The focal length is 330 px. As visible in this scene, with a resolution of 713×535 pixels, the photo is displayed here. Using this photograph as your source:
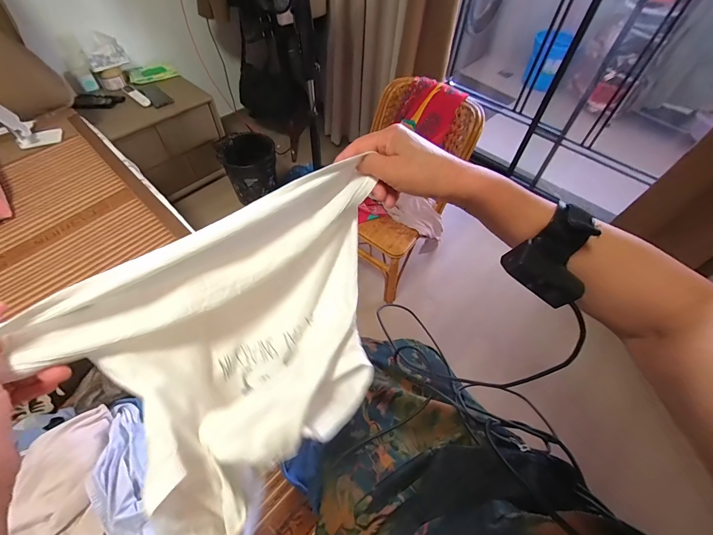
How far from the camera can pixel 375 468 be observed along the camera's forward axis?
1.594ft

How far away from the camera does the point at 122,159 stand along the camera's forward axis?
1015mm

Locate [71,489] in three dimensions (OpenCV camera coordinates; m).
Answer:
(-0.391, 0.305, 0.453)

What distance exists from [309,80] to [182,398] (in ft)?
3.870

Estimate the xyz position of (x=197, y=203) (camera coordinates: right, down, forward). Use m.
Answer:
(-0.742, -0.298, 1.538)

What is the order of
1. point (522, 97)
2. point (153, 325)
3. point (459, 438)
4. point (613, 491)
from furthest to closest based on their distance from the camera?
point (522, 97) > point (613, 491) > point (459, 438) > point (153, 325)

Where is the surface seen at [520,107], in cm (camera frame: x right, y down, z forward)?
(82.0, -80.0, 165.3)

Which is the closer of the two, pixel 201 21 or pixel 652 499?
pixel 652 499

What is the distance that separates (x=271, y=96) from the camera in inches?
65.15

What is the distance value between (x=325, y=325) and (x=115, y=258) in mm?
688

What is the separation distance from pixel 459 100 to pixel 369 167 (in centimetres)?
90.0

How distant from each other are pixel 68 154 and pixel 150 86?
59.6 centimetres

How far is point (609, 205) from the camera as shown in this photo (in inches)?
65.07

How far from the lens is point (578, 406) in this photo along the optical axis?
104.5cm

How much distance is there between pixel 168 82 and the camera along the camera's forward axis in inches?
57.80

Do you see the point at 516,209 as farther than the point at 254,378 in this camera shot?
No

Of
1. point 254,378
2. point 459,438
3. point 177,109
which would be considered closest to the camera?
point 254,378

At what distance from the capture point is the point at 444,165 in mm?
306

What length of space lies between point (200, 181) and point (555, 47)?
2.251 m

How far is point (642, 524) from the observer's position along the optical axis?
97.6 centimetres

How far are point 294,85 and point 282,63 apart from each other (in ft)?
0.413

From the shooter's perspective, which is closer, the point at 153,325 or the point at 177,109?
the point at 153,325

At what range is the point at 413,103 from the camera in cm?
110.7
